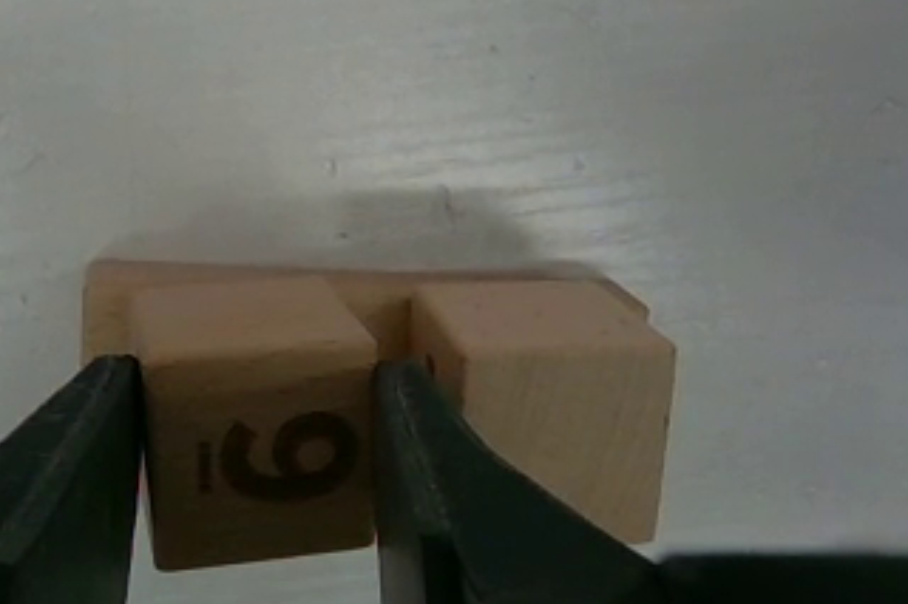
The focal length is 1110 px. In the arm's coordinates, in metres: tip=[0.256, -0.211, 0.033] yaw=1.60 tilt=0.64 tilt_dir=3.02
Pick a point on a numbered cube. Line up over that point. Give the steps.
Numbered cube: at (262, 469)
Spot straight below the gripper: (246, 437)
Gap right in the picture ≈ 0.001 m
Gap up in the picture ≈ -0.001 m
Picture right, in the arm's axes = (cos(yaw), sin(yaw)) = (cos(1.60), sin(1.60)) = (-0.029, 1.000)
Picture up, in the arm's axes = (-sin(yaw), cos(yaw)) = (-1.000, -0.029)
Move = gap right * picture right + gap up * picture up = 0.001 * (-0.029, 1.000) + (-0.001) * (-1.000, -0.029) = (0.001, 0.001) m
Goal = tip + move = (0.256, -0.211) + (0.001, 0.001) = (0.257, -0.210) m
Length of the move = sqrt(0.001^2 + 0.001^2) = 0.001 m
Already lined up (within 0.02 m)? 0.001 < 0.02, so yes
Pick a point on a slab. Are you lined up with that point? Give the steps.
Slab: at (205, 299)
Spot straight below the gripper: (246, 437)
Gap right in the picture ≈ -0.006 m
Gap up in the picture ≈ 0.016 m
Picture right, in the arm's axes = (cos(yaw), sin(yaw)) = (cos(1.60), sin(1.60)) = (-0.029, 1.000)
Picture up, in the arm's axes = (-sin(yaw), cos(yaw)) = (-1.000, -0.029)
Move = gap right * picture right + gap up * picture up = -0.006 * (-0.029, 1.000) + 0.016 * (-1.000, -0.029) = (-0.016, -0.006) m
Goal = tip + move = (0.256, -0.211) + (-0.016, -0.006) = (0.240, -0.217) m
Length of the move = sqrt((-0.016)^2 + (-0.006)^2) = 0.017 m
Lined up (within 0.02 m)? 0.017 < 0.02, so yes
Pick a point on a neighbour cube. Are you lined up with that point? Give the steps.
Neighbour cube: at (551, 404)
Spot straight below the gripper: (246, 437)
Gap right in the picture ≈ 0.040 m
Gap up in the picture ≈ 0.005 m
Picture right, in the arm's axes = (cos(yaw), sin(yaw)) = (cos(1.60), sin(1.60)) = (-0.029, 1.000)
Picture up, in the arm's axes = (-sin(yaw), cos(yaw)) = (-1.000, -0.029)
Move = gap right * picture right + gap up * picture up = 0.040 * (-0.029, 1.000) + 0.005 * (-1.000, -0.029) = (-0.006, 0.040) m
Goal = tip + move = (0.256, -0.211) + (-0.006, 0.040) = (0.250, -0.171) m
Length of the move = sqrt((-0.006)^2 + 0.040^2) = 0.040 m
Lined up (within 0.02 m)? 0.040 >= 0.02, so no
